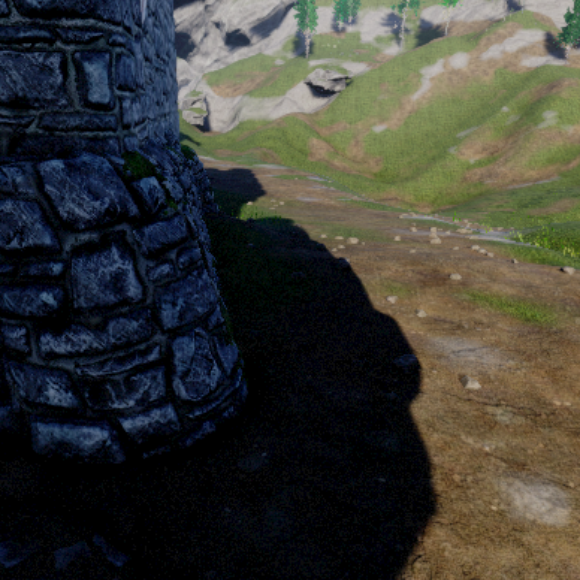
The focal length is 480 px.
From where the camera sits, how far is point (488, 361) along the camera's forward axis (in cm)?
673

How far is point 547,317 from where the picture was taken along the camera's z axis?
8121 millimetres

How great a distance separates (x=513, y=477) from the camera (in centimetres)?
468

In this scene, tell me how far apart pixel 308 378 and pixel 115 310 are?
103 inches

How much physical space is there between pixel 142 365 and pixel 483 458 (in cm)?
348

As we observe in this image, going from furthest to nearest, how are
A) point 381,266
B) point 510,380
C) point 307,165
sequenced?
point 307,165 > point 381,266 > point 510,380

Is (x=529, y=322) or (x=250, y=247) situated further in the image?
(x=250, y=247)

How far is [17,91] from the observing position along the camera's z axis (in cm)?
457

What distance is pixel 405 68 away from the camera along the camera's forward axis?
71.8 m

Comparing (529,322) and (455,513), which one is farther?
(529,322)

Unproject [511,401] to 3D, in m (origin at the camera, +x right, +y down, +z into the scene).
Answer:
(2.62, 1.31, 5.87)

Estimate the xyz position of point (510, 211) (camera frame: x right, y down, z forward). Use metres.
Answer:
(17.70, -6.46, 39.23)

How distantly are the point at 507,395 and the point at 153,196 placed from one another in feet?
15.6

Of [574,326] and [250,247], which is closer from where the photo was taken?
[574,326]

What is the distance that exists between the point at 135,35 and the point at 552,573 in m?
7.03

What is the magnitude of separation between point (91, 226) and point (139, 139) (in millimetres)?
2256

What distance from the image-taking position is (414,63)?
236 ft

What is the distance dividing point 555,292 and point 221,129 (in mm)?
72509

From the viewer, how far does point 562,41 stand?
6673cm

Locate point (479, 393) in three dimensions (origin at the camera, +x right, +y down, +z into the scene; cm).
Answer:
(227, 124, 596)

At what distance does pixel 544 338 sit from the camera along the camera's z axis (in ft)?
24.4

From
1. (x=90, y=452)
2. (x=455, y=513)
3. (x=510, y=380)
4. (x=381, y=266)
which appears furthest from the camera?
(x=381, y=266)

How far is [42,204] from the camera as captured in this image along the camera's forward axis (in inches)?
169
